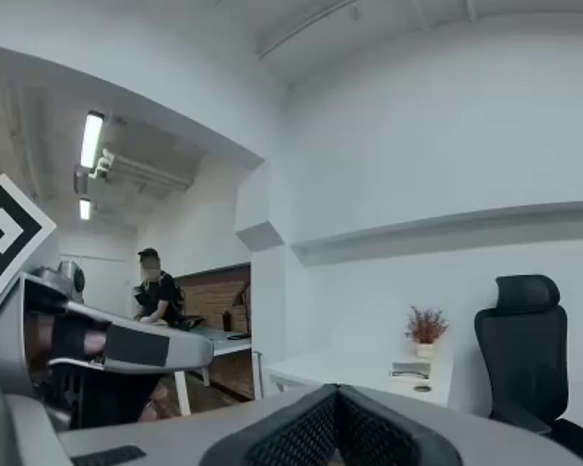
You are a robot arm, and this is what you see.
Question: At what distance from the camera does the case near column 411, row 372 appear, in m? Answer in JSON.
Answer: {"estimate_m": 0.62}

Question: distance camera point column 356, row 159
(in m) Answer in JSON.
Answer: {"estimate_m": 1.35}

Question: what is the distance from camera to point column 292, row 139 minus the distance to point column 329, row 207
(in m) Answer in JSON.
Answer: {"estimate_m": 0.42}

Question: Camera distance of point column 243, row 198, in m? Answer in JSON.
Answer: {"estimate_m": 1.76}

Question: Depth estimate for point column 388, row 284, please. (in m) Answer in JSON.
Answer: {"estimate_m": 1.16}

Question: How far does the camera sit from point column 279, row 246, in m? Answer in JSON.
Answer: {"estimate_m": 1.58}

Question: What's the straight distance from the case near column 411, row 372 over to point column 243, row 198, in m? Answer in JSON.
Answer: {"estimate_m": 1.60}

